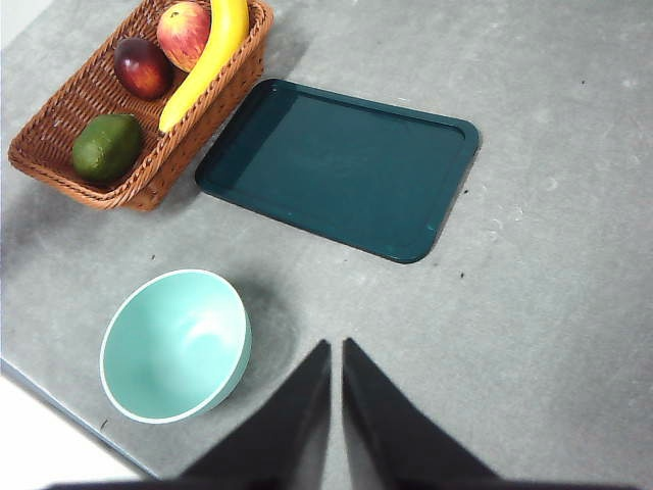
camera depth of the dark green tray located at x=343, y=169 (meters)	0.463
camera depth of the surface at x=351, y=302 (meters)	0.399
camera depth of the surface at x=390, y=131 (meters)	0.472
camera depth of the surface at x=465, y=150 (meters)	0.436
camera depth of the surface at x=317, y=147 (meters)	0.483
